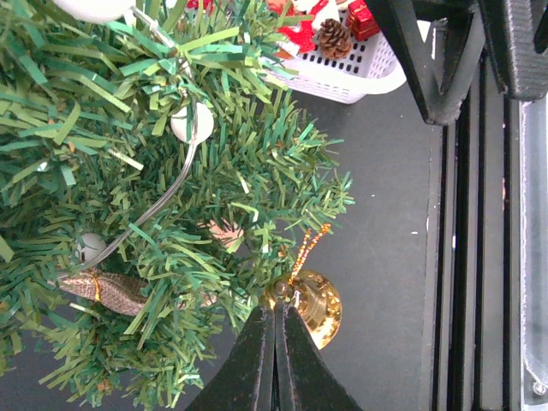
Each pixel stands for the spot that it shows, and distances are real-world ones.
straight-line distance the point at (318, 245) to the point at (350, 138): 136mm
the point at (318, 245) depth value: 388mm
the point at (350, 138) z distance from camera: 409mm
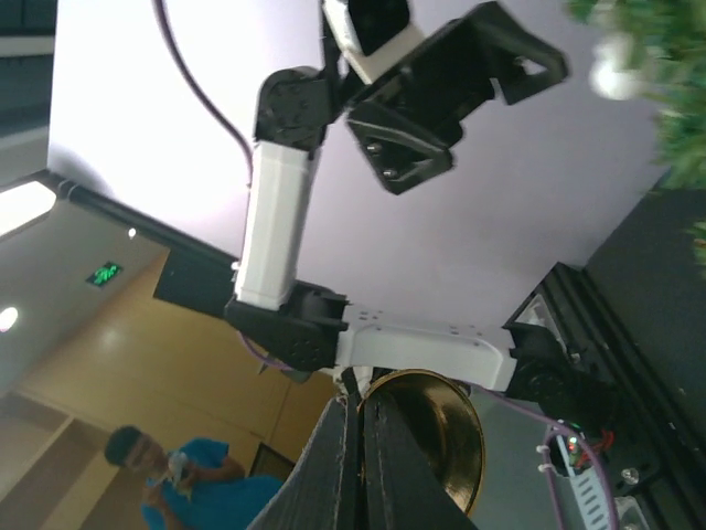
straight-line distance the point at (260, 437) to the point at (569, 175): 3309mm
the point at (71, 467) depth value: 3041mm
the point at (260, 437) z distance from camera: 3434mm
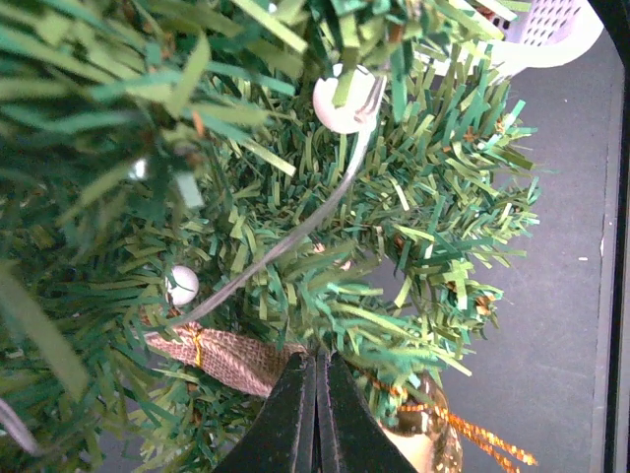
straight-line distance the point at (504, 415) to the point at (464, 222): 237mm
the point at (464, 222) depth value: 167mm
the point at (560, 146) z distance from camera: 342mm
